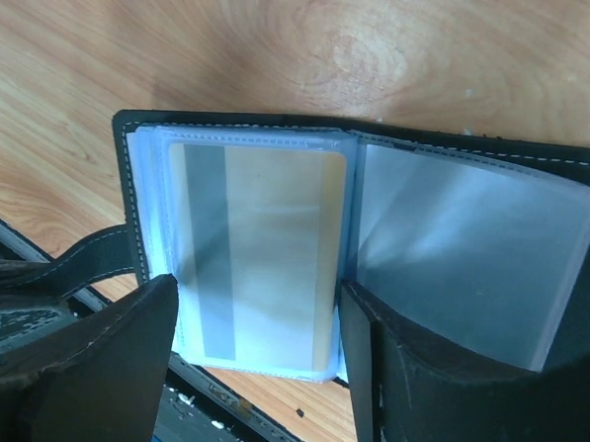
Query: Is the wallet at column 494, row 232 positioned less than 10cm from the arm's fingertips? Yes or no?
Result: yes
